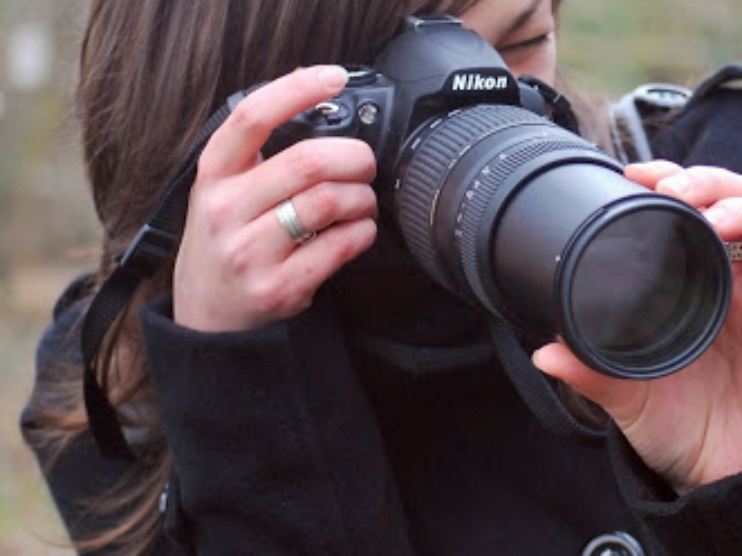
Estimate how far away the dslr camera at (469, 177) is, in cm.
117.0
